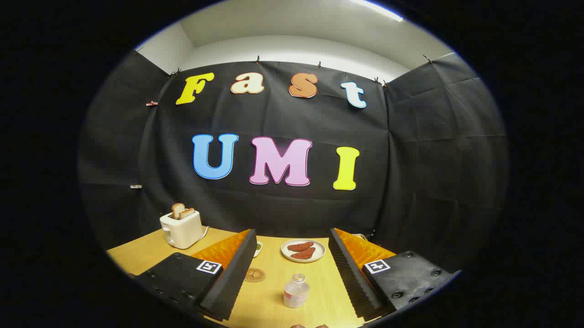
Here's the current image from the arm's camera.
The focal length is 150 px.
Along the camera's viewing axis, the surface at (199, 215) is 58.2 cm out.
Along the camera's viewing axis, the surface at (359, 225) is 87.7 cm out.
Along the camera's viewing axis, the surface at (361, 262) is 7.6 cm out.
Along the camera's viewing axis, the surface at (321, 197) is 84.8 cm out.
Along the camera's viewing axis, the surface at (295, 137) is 84.0 cm out.
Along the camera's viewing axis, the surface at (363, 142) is 89.2 cm out.
